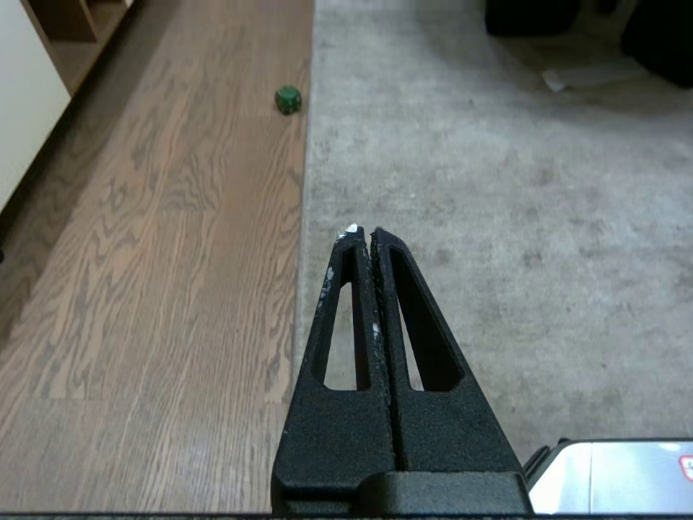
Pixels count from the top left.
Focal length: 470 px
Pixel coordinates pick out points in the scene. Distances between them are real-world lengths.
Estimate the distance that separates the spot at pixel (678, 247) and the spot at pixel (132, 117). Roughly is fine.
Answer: Straight line: 1177 millimetres.
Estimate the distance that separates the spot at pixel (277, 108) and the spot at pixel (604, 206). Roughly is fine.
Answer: Straight line: 737 millimetres.
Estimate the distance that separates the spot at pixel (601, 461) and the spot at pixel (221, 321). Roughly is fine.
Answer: Straight line: 574 millimetres.
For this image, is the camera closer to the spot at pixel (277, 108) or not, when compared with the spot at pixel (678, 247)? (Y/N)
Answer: N
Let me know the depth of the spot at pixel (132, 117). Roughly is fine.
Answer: Roughly 1083 millimetres from the viewpoint.
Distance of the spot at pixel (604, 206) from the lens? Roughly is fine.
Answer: Roughly 954 millimetres.
